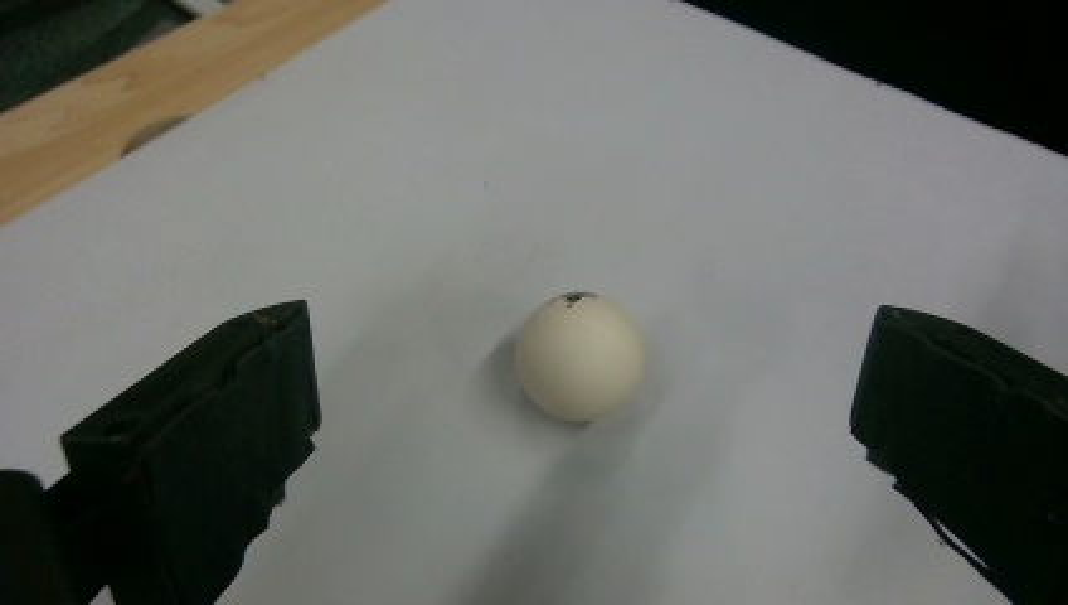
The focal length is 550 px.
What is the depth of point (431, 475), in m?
0.170
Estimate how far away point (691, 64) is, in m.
0.294
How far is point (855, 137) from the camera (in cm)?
26.9
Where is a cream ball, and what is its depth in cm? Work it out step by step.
Location: (580, 356)
Edge pixels: (515, 357), (646, 357)
Size in pixels = 646 - 515 = 131 px
True size ≈ 4.0 cm
Distance from the camera = focal length × true size / size in pixels = 550 × 4.0 / 131 = 16.8 cm
